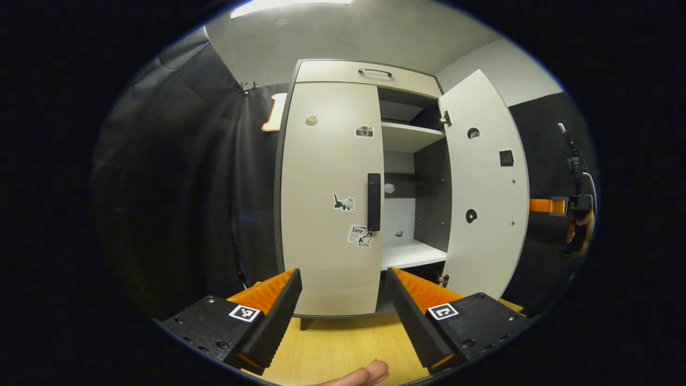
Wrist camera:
1. Find the depth of pixel (359, 135). Use metres.
0.409m
2. Could you tell me how far apart pixel (293, 130) and pixel (478, 205) really are (metres)?
0.513m
3. Camera-to-pixel (255, 151) range (metres)?
0.808m
